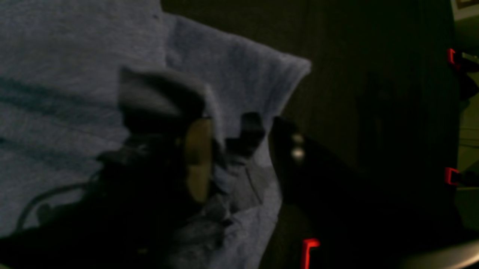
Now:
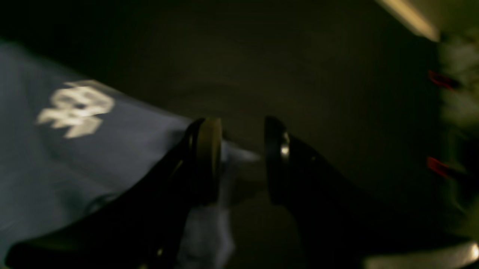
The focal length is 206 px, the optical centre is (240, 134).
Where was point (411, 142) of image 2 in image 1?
[429, 19]
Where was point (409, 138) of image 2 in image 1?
[427, 14]
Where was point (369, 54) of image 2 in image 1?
out of view
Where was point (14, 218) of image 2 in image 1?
out of view
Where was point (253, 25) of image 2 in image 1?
out of view
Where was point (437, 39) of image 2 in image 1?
out of view
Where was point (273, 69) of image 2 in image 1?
out of view
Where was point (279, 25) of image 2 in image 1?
out of view
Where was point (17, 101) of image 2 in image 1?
out of view
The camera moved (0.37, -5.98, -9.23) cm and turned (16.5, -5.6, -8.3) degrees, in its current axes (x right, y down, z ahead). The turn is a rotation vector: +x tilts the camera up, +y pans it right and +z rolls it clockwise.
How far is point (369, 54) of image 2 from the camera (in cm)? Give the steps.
In image 1: out of view, so can't triangulate
Depth ≈ 43.4 cm
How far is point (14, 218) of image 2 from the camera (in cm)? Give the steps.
In image 1: out of view, so can't triangulate
Depth ≈ 16.9 cm
